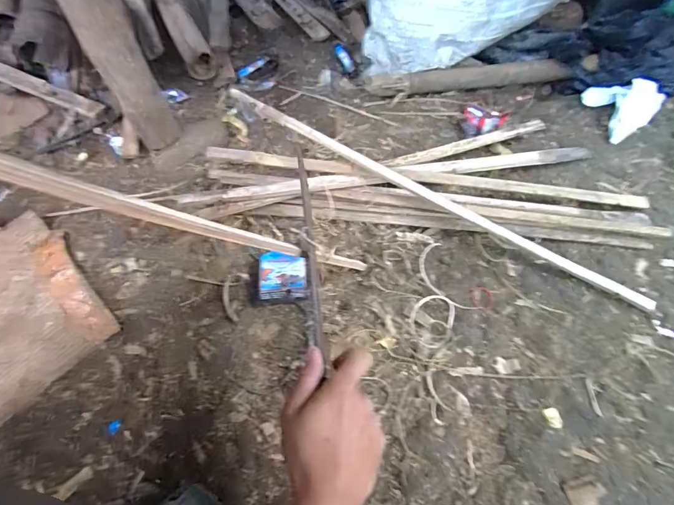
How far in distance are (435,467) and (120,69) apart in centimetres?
72.3

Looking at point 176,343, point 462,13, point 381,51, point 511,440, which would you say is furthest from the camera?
point 381,51

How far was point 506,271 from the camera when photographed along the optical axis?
581 mm

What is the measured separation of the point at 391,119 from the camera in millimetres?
748

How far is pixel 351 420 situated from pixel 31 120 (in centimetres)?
87.3

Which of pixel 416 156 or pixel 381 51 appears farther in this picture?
pixel 381 51

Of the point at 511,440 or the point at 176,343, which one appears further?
the point at 176,343

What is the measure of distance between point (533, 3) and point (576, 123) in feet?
0.752

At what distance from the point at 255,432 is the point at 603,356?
1.515ft

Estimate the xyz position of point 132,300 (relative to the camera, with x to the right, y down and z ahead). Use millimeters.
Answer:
(-308, 72, 582)

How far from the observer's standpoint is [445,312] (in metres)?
0.560

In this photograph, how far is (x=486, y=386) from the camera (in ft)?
1.686

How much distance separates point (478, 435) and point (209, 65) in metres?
0.769

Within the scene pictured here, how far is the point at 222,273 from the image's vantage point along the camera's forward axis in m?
0.595

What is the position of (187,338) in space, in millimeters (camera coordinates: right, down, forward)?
(-213, 122, 554)

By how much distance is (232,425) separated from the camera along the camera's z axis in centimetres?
50.0

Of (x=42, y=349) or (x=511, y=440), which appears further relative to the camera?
(x=42, y=349)

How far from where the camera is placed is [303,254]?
0.432m

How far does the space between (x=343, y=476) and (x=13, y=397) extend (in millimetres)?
483

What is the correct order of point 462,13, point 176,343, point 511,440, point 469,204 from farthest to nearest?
point 462,13 > point 469,204 > point 176,343 > point 511,440

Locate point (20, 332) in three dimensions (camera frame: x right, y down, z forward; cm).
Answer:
(-46.3, 11.7, 56.3)

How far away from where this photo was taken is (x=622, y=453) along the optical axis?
18.66 inches

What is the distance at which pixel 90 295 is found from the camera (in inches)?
23.06
